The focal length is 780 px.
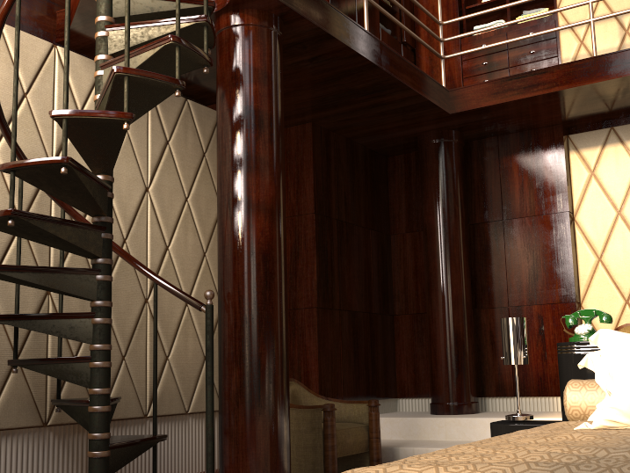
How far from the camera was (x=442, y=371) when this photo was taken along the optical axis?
16.8 ft

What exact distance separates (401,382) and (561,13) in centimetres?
287

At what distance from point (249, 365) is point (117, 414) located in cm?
90

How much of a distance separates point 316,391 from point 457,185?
5.60 feet

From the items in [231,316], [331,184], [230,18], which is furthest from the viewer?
[331,184]

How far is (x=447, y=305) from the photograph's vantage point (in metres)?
5.17

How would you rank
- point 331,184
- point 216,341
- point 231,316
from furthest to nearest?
1. point 331,184
2. point 216,341
3. point 231,316

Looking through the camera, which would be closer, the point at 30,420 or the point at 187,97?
the point at 30,420

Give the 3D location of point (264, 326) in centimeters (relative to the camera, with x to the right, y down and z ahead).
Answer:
(-21, 38, 332)

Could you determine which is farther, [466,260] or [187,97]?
[466,260]

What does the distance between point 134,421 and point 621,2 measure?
413 centimetres

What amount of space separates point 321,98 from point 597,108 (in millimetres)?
1804

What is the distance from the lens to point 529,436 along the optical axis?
211 cm

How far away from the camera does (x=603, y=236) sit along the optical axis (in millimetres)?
5119

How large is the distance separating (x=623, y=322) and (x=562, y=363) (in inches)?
87.4

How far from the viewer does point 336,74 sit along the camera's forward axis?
4333 millimetres

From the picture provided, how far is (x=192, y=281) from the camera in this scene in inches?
171

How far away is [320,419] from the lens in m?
3.82

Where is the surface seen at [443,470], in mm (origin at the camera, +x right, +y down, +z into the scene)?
(234, 427, 1406)

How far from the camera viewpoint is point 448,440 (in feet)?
15.6

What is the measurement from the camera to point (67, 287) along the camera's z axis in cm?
299

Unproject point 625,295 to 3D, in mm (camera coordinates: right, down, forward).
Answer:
(2013, 385, 4994)

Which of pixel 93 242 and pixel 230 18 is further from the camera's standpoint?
pixel 230 18
